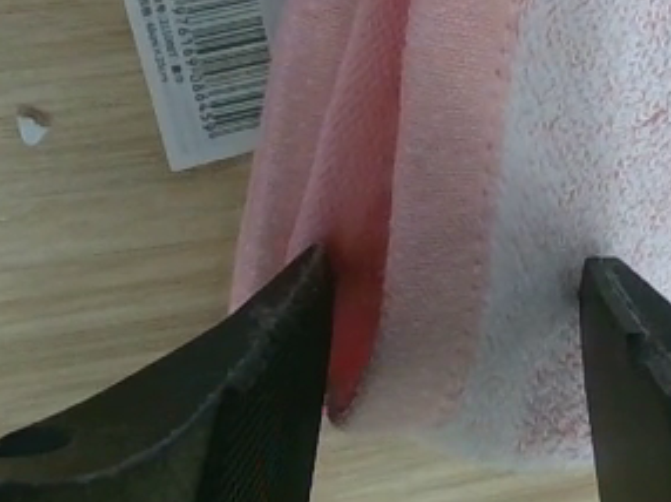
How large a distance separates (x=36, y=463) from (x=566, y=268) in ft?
0.300

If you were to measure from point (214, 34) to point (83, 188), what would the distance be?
0.106 ft

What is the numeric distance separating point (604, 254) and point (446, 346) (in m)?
0.029

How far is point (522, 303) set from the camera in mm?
142

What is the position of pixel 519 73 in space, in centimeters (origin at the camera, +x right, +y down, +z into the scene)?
(2.6, -2.5, 12.9)

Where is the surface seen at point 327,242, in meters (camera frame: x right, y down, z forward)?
(-0.001, -0.001, 0.141)

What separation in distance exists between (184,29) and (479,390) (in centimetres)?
7.2

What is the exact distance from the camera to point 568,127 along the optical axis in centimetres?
13.4

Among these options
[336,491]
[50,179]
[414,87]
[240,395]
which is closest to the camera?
[240,395]

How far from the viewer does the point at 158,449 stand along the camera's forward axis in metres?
0.075

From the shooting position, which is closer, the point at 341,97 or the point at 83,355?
the point at 341,97

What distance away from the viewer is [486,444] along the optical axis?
0.150 meters

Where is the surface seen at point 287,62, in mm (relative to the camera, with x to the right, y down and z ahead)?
(-7, -28, 137)

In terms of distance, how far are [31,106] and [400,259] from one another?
6.1cm

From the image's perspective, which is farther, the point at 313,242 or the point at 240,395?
the point at 313,242

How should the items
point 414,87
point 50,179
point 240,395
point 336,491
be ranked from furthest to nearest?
1. point 336,491
2. point 50,179
3. point 414,87
4. point 240,395

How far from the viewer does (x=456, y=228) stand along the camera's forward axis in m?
0.134

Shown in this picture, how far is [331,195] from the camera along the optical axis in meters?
0.138

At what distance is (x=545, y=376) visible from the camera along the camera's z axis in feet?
0.482

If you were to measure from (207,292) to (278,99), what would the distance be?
3.9 cm

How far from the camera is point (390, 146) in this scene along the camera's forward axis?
0.437 feet

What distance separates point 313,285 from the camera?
13.4 cm

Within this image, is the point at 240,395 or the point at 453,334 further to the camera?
the point at 453,334
